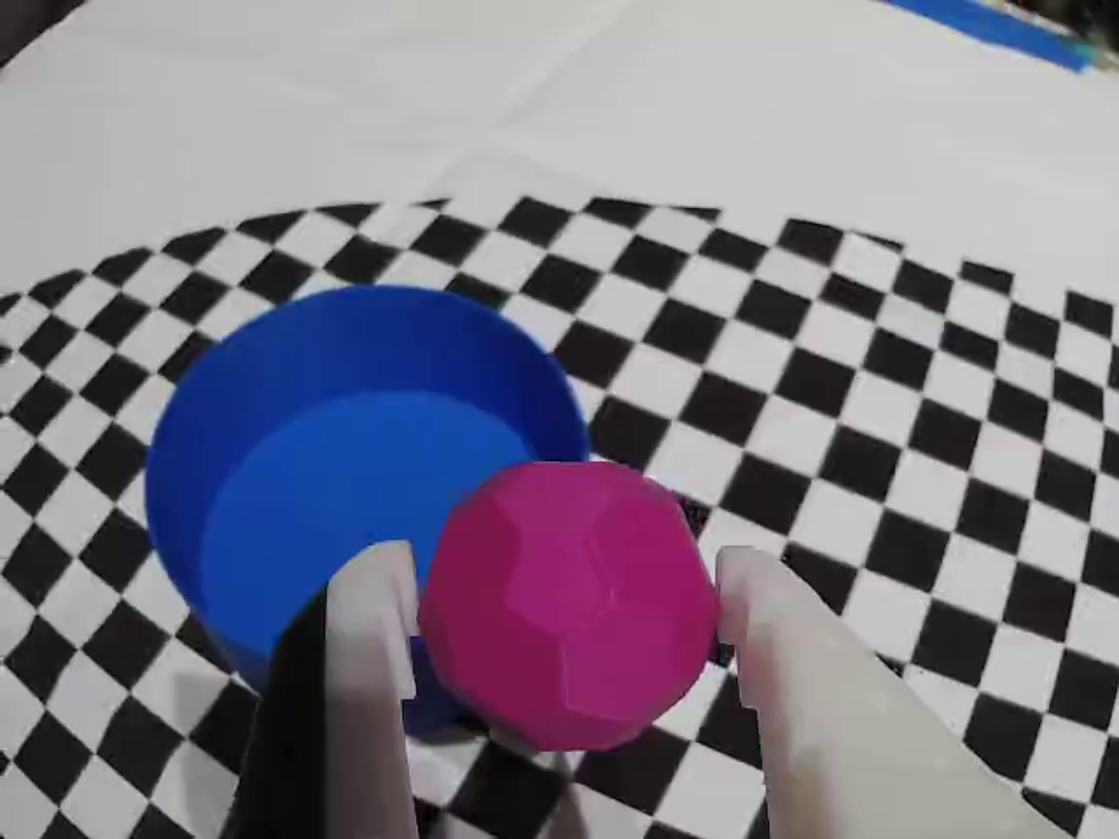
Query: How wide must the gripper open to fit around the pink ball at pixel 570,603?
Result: That'd be about 3.8 cm.
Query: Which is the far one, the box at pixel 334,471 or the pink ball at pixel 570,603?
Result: The box is further away.
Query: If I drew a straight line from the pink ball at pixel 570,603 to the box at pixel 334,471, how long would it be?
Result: Estimated: 14.9 cm.
